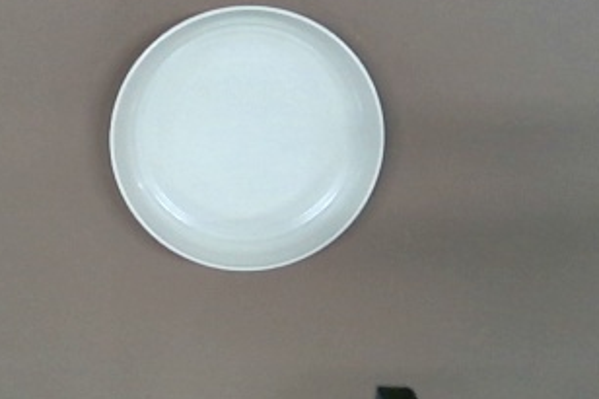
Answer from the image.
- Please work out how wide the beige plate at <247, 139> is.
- 200 mm
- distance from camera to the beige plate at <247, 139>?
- 564 mm
